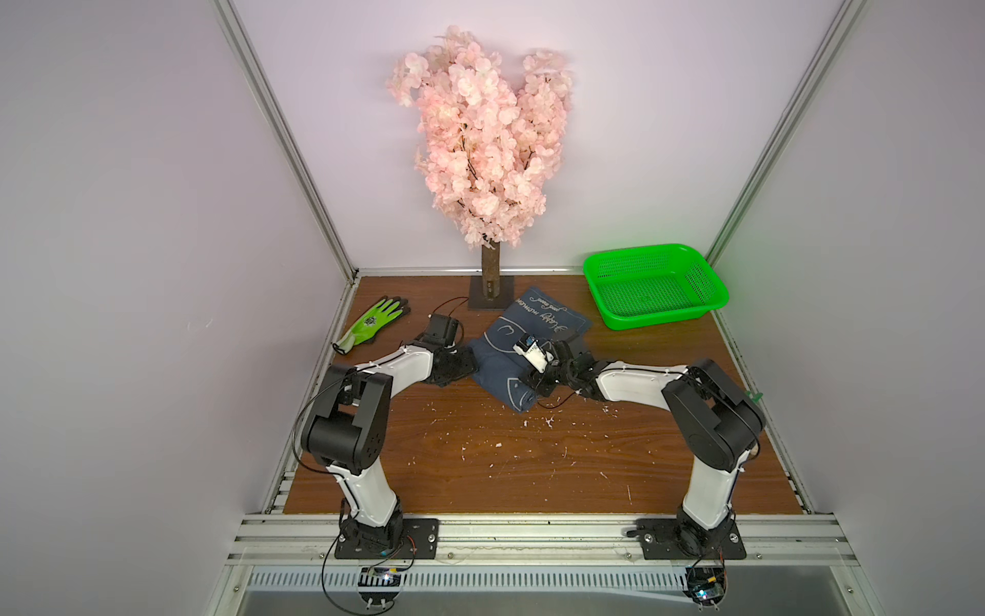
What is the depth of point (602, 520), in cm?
78.2
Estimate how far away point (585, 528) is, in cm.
77.6
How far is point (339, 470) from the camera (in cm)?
52.4
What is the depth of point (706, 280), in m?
1.113
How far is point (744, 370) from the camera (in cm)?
104.8
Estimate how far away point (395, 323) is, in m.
1.101
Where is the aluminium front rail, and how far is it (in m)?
(486, 539), 0.761 m
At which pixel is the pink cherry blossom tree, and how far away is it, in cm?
(486, 138), 68.0 cm
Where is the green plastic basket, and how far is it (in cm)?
(656, 285), 118.6 cm
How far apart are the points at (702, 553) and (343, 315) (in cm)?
107.2
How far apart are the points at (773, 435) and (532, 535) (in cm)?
65.3
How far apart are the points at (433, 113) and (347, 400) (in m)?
0.537
